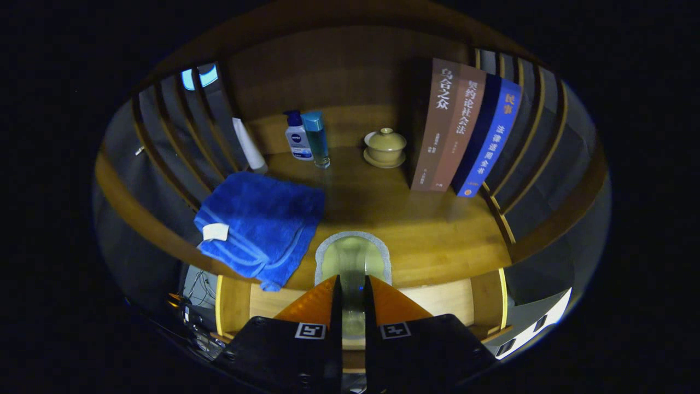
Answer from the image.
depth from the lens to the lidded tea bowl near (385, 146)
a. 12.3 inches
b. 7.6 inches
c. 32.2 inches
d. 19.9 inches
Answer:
a. 12.3 inches
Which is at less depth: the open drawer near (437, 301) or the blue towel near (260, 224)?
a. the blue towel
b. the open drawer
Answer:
a. the blue towel
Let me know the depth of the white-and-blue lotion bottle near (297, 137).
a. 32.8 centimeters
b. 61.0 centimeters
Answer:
a. 32.8 centimeters
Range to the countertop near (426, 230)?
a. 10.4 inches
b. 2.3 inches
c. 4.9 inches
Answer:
a. 10.4 inches
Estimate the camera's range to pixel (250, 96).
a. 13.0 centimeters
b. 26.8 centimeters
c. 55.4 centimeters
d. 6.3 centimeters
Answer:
b. 26.8 centimeters
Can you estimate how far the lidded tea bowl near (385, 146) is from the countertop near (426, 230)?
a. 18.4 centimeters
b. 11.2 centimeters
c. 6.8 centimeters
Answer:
a. 18.4 centimeters
